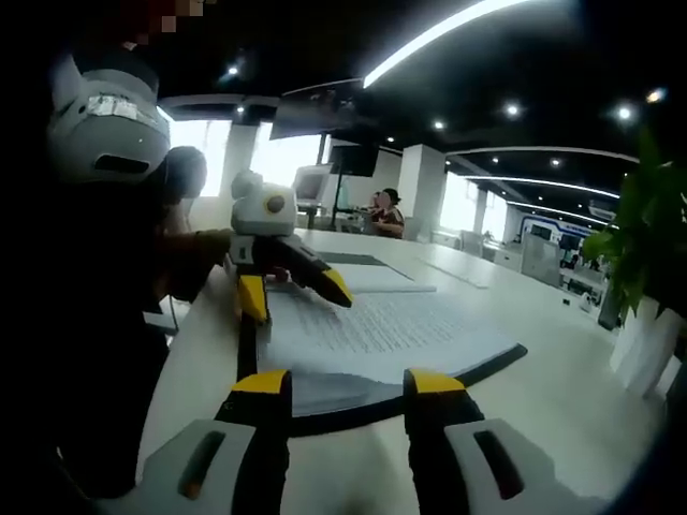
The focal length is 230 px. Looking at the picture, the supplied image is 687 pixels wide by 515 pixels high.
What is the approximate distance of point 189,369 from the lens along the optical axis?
125 mm

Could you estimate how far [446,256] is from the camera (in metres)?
0.89

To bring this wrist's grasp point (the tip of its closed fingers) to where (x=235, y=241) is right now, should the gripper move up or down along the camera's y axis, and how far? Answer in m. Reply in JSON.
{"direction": "up", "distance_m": 0.082}

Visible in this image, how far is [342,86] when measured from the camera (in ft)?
3.02

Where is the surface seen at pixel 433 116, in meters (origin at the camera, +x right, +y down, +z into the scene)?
(1.472, -2.565, 3.064)

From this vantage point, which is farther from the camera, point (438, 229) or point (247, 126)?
point (438, 229)

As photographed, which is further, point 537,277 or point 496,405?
point 537,277

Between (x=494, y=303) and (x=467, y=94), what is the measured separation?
3.34 m

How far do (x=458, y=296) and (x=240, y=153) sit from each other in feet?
15.82

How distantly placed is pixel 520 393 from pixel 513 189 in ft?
22.93

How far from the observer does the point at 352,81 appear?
89.0 centimetres

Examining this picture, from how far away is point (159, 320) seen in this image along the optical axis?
0.39 meters

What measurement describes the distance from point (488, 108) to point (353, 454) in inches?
152.04

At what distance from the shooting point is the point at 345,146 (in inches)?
87.59

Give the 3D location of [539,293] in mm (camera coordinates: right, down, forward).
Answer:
(613, 89, 525)

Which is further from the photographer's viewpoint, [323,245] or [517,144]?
[517,144]

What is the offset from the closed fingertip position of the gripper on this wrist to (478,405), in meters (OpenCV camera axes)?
(0.092, 0.055, 0.003)

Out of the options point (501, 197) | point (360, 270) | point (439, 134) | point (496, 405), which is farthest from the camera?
point (501, 197)

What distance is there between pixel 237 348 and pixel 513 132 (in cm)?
435.8

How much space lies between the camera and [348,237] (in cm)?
97.2

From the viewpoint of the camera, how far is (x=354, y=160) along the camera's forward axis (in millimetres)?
2181

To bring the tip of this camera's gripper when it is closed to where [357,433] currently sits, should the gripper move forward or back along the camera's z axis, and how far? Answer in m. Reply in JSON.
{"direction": "back", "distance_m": 0.020}

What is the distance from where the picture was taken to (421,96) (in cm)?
257.2

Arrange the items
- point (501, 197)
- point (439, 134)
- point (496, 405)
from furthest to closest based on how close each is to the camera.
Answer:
point (501, 197) > point (439, 134) > point (496, 405)

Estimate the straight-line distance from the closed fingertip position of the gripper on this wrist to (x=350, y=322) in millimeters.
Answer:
119

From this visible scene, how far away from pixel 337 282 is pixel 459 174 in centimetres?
617.3

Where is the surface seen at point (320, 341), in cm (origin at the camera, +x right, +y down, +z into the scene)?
(-2.5, 7.1, 20.0)
